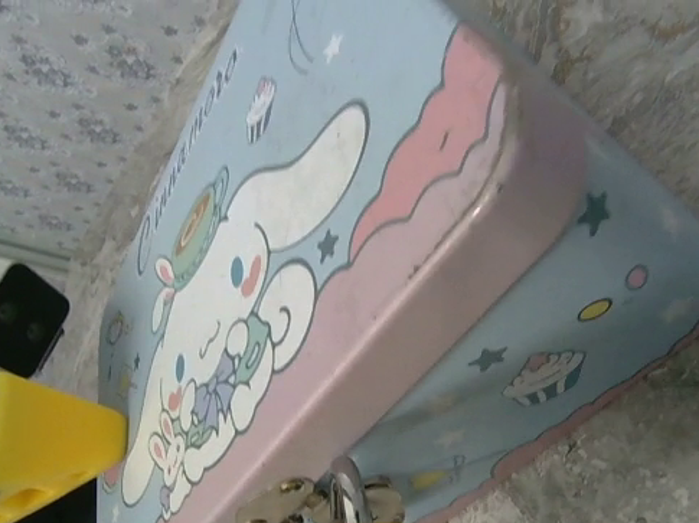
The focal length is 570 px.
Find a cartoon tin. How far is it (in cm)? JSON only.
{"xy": [326, 275], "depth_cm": 9.3}
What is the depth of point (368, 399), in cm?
9.1
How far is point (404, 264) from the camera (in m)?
0.077
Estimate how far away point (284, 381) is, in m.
0.098
